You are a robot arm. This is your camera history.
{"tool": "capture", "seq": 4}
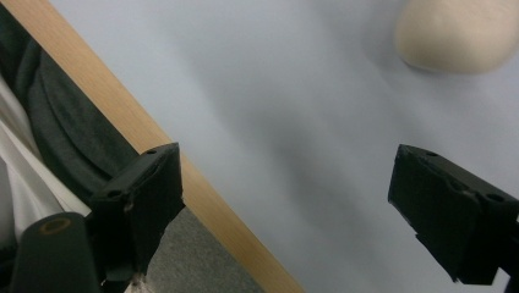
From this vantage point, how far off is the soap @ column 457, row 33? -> 106 mm
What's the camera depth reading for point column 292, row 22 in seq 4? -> 139 mm
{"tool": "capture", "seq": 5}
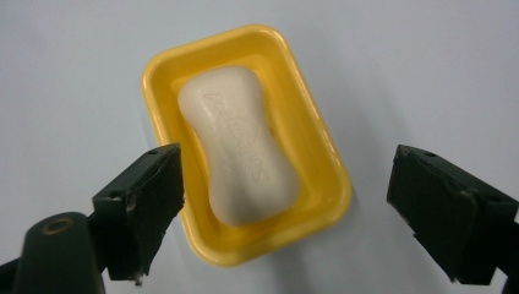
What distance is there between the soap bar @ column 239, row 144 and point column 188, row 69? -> 66 mm
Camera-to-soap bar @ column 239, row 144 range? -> 143 mm
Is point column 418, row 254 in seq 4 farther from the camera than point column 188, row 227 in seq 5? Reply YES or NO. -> YES
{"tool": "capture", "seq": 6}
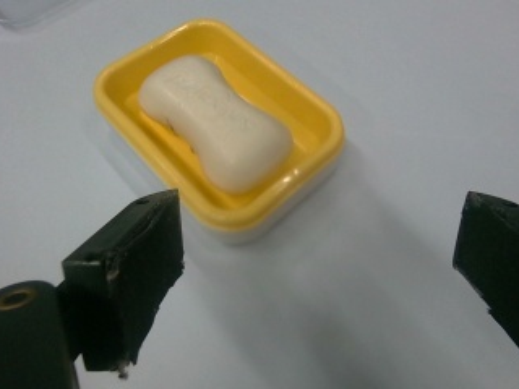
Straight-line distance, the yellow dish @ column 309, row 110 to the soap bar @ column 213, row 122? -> 55 mm
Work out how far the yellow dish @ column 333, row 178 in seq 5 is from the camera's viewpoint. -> 150 mm
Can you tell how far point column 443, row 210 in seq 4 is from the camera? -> 69 mm
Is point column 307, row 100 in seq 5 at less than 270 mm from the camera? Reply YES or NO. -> YES
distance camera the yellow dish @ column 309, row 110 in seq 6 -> 198 mm
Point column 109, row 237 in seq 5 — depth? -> 64 mm
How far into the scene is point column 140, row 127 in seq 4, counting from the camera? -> 165 mm
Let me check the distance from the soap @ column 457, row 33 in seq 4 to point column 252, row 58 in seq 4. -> 92 mm
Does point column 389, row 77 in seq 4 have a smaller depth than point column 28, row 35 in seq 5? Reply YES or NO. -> YES
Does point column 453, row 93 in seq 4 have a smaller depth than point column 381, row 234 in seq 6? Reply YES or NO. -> YES
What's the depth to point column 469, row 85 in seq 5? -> 204 mm
